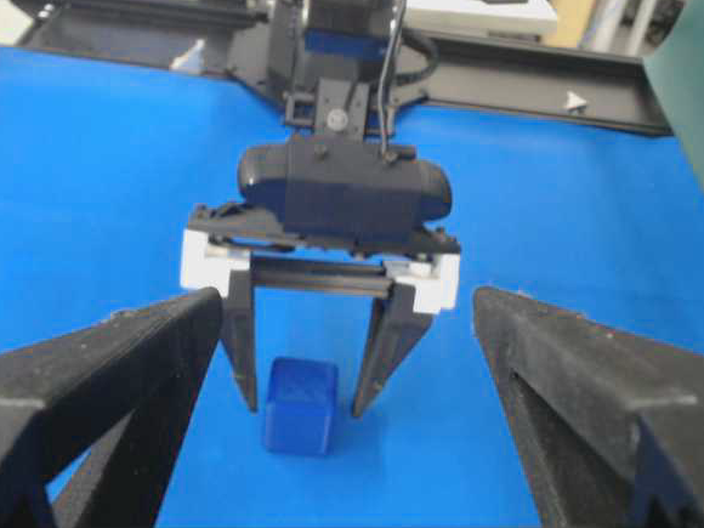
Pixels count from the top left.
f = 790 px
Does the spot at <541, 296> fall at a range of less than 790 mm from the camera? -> yes
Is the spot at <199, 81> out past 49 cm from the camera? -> yes
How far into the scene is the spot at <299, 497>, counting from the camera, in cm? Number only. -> 43.7
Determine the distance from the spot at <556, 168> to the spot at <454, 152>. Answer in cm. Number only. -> 9.7
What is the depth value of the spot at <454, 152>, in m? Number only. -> 0.736
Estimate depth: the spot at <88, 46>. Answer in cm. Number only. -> 80.3
